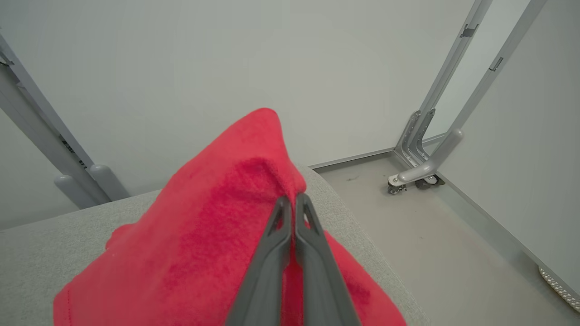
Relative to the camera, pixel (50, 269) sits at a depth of 8.4 in.
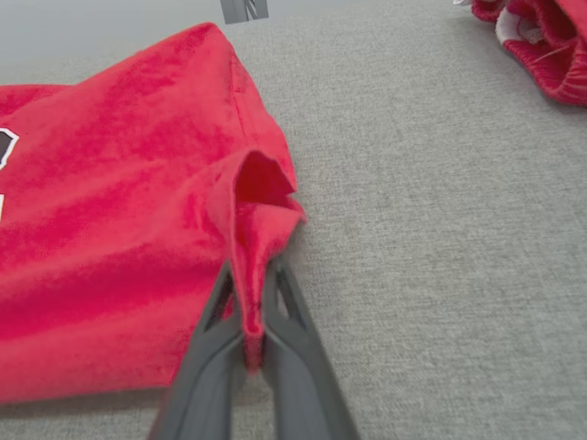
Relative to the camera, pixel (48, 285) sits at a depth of 5.2 in.
